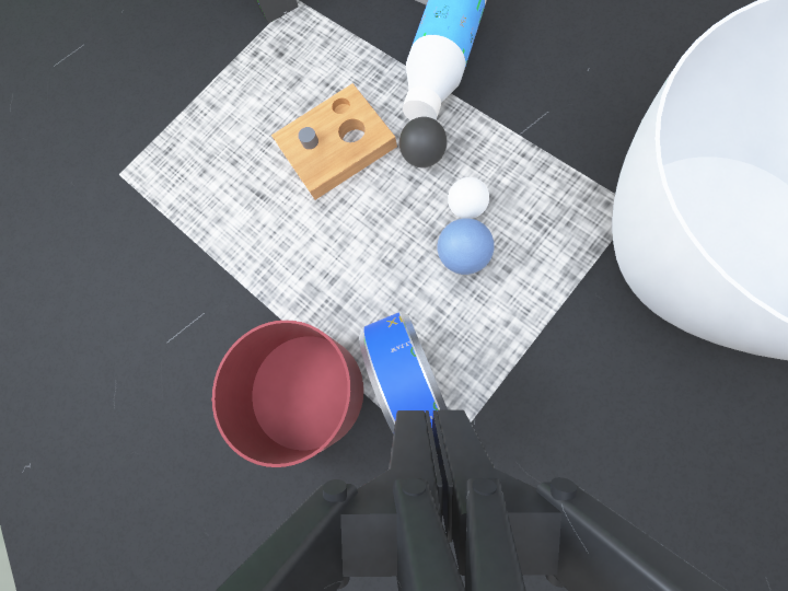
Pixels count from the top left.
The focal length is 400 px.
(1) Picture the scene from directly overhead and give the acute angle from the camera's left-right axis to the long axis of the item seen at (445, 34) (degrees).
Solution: 73
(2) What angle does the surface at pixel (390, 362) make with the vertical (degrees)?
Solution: 79
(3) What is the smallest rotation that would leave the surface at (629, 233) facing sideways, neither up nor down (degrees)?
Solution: 10
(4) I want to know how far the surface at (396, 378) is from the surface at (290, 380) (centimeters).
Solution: 11.9
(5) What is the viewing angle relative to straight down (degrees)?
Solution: 15
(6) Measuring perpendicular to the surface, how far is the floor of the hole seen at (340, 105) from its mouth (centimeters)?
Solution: 0.8
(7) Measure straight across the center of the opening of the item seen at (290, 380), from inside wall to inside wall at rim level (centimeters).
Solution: 8.8
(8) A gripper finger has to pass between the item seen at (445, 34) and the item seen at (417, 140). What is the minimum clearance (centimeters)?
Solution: 0.4
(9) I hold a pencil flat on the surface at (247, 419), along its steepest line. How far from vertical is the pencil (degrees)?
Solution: 2
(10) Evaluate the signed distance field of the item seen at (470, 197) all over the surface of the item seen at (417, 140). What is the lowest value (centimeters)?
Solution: 2.6
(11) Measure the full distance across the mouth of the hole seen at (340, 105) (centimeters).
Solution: 1.7
